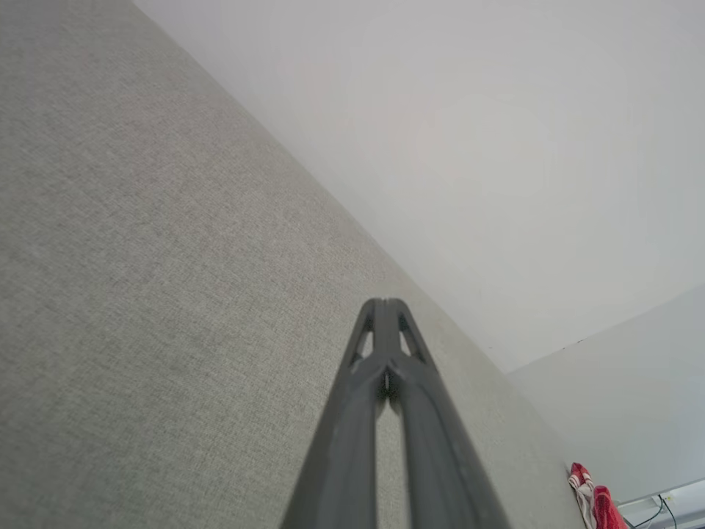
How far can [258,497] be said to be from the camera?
0.18m

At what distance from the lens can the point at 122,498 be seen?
0.491ft

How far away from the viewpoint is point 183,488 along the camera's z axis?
165mm

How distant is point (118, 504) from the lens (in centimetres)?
14.8

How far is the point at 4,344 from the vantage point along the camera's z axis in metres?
0.15

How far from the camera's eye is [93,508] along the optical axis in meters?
0.14
